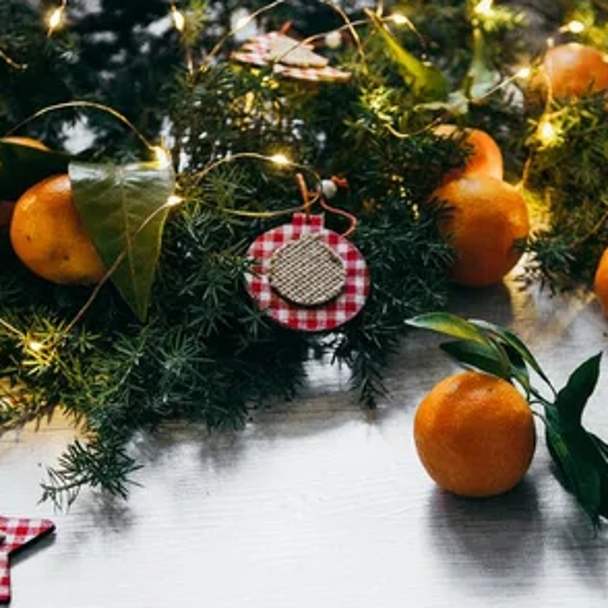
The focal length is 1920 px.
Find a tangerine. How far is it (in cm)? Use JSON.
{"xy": [474, 435], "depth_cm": 89.2}
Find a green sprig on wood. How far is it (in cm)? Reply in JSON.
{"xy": [555, 412], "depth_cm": 90.6}
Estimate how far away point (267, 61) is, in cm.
104.3
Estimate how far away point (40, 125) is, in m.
1.069
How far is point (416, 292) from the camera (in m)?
0.998
